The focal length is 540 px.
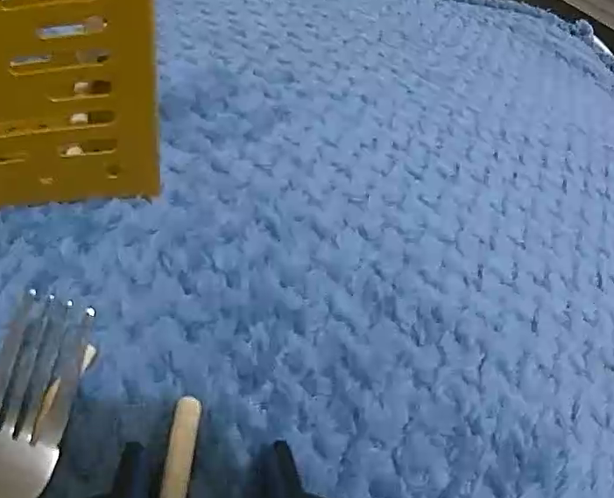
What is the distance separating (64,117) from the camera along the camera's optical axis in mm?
151

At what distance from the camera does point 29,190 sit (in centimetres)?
16.5

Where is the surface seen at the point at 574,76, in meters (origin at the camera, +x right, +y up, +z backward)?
(0.201, 0.130, -0.350)

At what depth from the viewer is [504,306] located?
0.174 m

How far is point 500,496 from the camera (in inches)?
4.96

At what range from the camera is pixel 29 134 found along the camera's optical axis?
15.1 centimetres

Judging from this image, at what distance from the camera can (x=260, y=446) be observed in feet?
0.410

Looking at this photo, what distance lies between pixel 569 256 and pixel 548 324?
4.3 centimetres

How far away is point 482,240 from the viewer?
0.643ft

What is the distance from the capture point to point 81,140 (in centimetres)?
15.8

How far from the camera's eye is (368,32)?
0.316 metres

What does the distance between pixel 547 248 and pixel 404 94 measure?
0.108 metres

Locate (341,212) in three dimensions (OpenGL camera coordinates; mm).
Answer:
(12, 13, -191)

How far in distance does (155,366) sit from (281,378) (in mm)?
34

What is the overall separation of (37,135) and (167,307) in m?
0.070

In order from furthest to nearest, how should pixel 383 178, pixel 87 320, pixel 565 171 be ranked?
pixel 565 171 > pixel 383 178 > pixel 87 320

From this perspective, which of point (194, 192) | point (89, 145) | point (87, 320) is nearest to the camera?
point (87, 320)

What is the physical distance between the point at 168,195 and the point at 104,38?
0.062 m

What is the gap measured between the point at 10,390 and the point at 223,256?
76 mm

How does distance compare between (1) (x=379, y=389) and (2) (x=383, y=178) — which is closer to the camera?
(1) (x=379, y=389)

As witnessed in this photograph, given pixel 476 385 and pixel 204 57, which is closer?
pixel 476 385

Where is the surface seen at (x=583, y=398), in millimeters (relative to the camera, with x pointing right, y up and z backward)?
(91, -44, -153)

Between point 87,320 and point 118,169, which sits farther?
point 118,169
